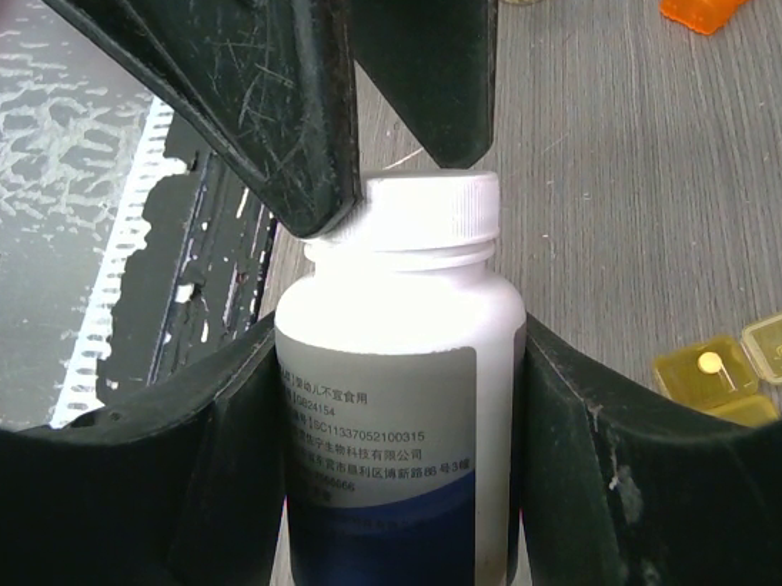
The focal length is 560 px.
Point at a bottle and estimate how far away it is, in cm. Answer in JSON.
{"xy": [400, 340], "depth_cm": 9.2}
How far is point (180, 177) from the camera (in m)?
0.404
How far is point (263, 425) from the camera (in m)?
0.105
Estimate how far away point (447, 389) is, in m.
0.093
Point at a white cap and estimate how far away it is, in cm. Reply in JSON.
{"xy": [428, 208], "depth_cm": 9.5}
